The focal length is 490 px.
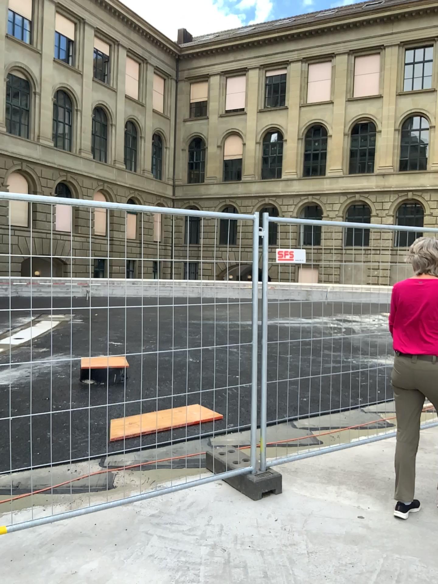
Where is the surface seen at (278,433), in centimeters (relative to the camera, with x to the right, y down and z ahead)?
(55, 136, 461)

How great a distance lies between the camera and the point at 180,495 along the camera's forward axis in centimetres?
337

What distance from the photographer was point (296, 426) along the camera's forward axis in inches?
188

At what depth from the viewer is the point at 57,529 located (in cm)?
290

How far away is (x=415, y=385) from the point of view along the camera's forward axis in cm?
307

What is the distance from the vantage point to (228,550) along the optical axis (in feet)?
8.98

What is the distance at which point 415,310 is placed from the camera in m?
3.08

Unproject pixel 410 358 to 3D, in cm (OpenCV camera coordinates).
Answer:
(122, 43, 311)

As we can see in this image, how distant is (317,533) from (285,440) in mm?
1557

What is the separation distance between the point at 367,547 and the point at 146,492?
1.48m

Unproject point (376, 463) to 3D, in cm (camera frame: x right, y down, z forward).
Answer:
(127, 140, 395)

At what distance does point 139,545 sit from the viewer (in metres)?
2.76

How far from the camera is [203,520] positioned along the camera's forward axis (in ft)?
10.0

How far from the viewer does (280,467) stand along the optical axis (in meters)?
3.86
